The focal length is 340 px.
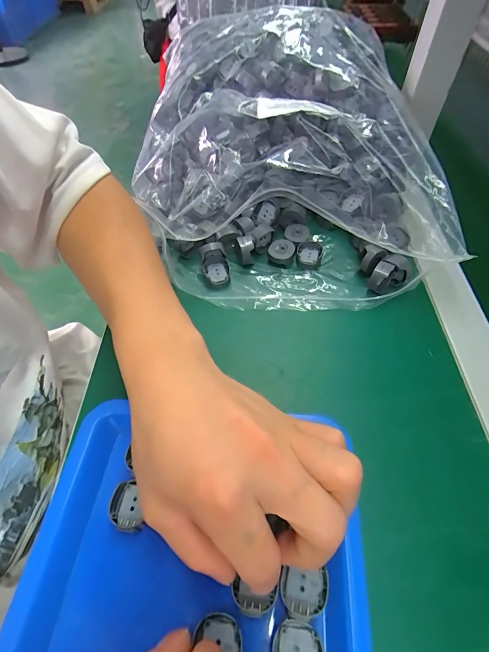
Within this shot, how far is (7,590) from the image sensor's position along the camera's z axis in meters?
0.274

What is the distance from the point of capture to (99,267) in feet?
0.760

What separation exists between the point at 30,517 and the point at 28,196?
0.238 metres

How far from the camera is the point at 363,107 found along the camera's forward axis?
0.344 metres

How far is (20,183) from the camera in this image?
0.232 metres

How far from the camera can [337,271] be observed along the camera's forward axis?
13.13 inches

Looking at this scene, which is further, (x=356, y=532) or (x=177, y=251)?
(x=177, y=251)

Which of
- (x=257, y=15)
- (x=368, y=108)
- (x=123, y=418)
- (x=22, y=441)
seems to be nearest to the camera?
(x=123, y=418)

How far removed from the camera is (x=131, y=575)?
19.1 cm

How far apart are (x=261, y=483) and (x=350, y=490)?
0.044 metres

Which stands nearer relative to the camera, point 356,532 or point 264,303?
point 356,532

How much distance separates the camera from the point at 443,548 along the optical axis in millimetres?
204

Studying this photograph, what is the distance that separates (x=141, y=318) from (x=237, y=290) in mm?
137

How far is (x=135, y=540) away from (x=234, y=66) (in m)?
0.462

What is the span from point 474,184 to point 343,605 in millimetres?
1416

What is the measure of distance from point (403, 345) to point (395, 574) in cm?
16.2

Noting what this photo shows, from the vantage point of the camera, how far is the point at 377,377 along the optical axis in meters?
0.272

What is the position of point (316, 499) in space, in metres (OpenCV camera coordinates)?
(0.031, 0.075, 0.147)

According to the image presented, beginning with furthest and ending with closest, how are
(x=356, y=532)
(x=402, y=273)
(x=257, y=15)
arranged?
(x=257, y=15) → (x=402, y=273) → (x=356, y=532)

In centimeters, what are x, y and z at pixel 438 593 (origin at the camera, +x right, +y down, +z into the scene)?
(11.0, 15.2, 19.2)

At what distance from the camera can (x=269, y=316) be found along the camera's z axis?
0.306 meters

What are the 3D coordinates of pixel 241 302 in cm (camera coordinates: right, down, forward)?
(-0.3, -2.2, 31.5)

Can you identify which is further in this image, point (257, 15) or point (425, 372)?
point (257, 15)
